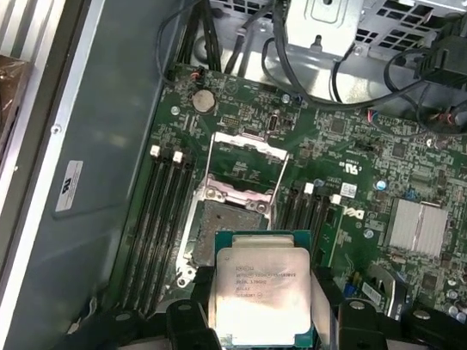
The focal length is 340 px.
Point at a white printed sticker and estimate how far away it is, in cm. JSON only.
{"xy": [70, 183], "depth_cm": 19.8}
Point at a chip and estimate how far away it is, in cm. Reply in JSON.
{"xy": [398, 150], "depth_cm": 30.4}
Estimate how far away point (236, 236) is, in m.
0.161
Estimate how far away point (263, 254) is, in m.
0.157
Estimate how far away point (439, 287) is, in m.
0.295
